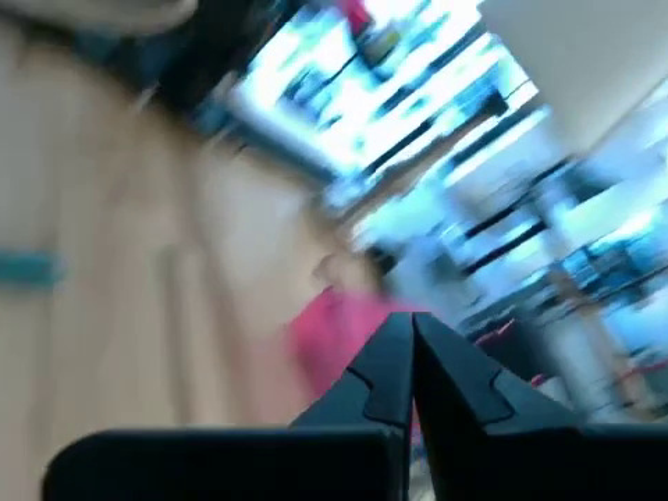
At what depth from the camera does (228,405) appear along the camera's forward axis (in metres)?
0.415

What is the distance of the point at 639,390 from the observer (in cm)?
261.4

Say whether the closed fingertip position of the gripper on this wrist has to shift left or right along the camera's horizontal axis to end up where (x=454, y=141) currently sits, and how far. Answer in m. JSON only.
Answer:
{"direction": "right", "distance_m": 0.160}

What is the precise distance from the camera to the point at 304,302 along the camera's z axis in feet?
1.918

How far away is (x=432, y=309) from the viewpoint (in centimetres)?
303.0

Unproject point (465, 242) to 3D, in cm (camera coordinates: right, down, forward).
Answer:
(110.1, -6.4, 368.7)

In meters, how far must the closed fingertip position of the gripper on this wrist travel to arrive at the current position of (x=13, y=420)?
0.298

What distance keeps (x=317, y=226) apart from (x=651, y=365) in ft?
10.281

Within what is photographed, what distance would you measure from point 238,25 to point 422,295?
8.725 feet

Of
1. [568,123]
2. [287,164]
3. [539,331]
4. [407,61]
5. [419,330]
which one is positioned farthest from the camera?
[539,331]

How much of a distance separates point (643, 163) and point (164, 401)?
371.7 cm

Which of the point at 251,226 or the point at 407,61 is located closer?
the point at 251,226

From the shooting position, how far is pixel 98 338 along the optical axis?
1.181 ft

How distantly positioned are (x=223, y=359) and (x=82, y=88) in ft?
1.048

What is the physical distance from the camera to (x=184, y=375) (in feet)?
1.308

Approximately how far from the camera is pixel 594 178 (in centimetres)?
311.9

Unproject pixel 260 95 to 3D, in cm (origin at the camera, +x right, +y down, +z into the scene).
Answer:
(-12.1, -26.1, 77.0)

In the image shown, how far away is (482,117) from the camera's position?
635 millimetres

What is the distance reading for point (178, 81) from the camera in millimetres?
584

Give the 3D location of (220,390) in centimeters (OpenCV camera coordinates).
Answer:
(-10.2, 12.7, 41.8)

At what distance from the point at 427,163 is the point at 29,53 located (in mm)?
494

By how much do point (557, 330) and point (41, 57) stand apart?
328.4cm

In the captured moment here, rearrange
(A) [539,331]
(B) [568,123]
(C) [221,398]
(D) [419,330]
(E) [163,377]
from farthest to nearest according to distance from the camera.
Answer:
(A) [539,331] → (B) [568,123] → (C) [221,398] → (E) [163,377] → (D) [419,330]

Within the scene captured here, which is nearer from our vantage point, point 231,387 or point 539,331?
point 231,387

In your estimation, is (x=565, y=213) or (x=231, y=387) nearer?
(x=231, y=387)

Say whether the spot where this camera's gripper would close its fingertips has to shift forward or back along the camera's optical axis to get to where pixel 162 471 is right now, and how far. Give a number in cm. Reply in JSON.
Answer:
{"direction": "back", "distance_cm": 7.1}

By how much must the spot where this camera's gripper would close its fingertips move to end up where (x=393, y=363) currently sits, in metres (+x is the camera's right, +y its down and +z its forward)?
(-0.010, 0.001, -0.032)
